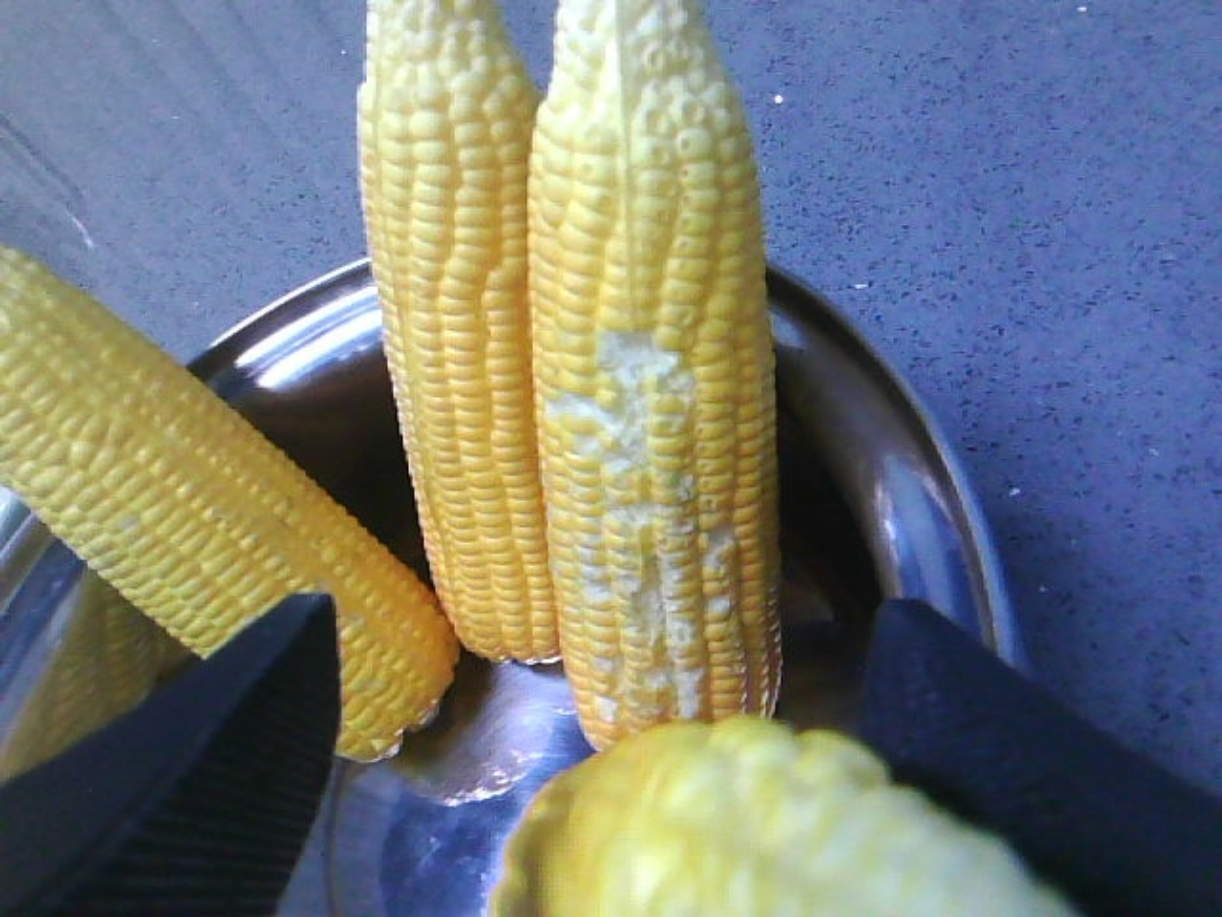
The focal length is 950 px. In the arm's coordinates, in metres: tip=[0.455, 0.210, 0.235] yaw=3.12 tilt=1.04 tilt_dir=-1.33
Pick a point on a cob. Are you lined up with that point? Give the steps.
Cob: at (655, 411)
Going straight down, the gripper lands at: (856, 898)
Error right in the picture: about -0.001 m
Error up in the picture: about 0.059 m
Picture right, in the arm's axes = (cos(yaw), sin(yaw)) = (cos(3.12), sin(3.12)) = (-1.000, 0.022)
Picture up, in the arm's axes = (-sin(yaw), cos(yaw)) = (-0.022, -1.000)
Move = error right * picture right + error up * picture up = -0.001 * (-1.000, 0.022) + 0.059 * (-0.022, -1.000) = (0.000, -0.059) m
New position = tip + move = (0.455, 0.210) + (0.000, -0.059) = (0.455, 0.151) m
Distance to move = sqrt(0.000^2 + (-0.059)^2) = 0.059 m
Lined up (within 0.02 m)? 0.059 >= 0.02, so no
